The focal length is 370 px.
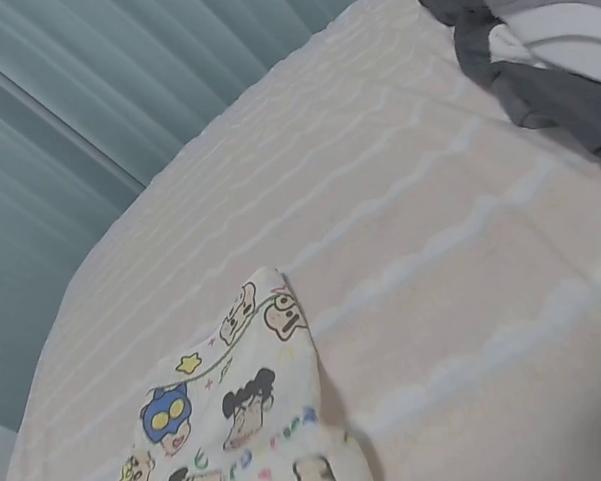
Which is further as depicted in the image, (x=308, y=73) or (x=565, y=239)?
(x=308, y=73)

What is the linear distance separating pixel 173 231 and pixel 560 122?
52.6cm

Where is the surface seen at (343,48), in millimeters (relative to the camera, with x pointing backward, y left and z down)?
(-651, -72, -339)

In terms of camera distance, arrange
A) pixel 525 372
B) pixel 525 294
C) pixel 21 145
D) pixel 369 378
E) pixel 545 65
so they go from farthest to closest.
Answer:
pixel 21 145 → pixel 545 65 → pixel 369 378 → pixel 525 294 → pixel 525 372

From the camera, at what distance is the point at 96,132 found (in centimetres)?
119.9

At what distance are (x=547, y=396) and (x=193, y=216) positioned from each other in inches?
20.26

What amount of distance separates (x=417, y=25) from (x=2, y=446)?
2.532 metres

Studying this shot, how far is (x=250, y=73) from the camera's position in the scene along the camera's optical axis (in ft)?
4.127

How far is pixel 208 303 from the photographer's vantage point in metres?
0.341

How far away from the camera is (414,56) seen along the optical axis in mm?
422

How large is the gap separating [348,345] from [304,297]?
0.206 feet

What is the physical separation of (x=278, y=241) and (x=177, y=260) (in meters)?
0.209

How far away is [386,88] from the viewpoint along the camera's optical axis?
0.403 meters

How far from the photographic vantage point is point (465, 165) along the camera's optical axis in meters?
0.237

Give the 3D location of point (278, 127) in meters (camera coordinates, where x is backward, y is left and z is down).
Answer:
(-0.562, 0.032, -0.167)

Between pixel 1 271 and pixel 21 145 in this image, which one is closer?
pixel 21 145

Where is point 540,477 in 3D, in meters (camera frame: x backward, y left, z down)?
(-0.097, -0.086, 0.076)

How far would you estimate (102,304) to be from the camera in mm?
627

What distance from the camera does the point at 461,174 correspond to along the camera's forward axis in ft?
0.765

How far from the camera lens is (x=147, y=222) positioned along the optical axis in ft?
2.492

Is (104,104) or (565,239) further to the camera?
(104,104)

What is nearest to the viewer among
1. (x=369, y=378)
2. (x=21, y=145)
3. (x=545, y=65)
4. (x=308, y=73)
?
(x=369, y=378)

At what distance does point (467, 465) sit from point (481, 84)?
0.283 m
